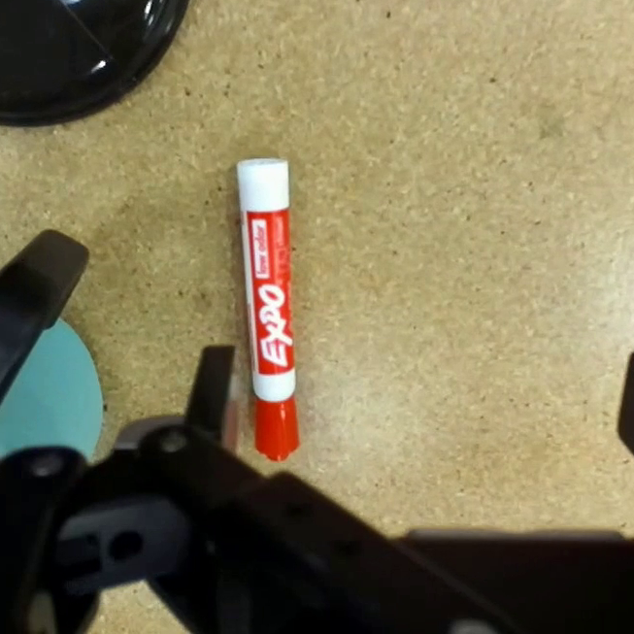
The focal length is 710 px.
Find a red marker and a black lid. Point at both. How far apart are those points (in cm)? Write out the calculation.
Red marker: pixel (264, 171), depth ~ 25.3 cm
Black lid: pixel (22, 23), depth ~ 23.8 cm
Gap across the image ~ 9.3 cm
Depth gap = 25.3 - 23.8 = 1.5 cm
Straight-line distance = sqrt(gap across the image**2 + depth gap**2) = sqrt(9.3**2 + 1.5**2) = 9.4 cm
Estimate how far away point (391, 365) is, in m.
0.299
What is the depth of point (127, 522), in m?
0.112
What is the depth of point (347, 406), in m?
0.303
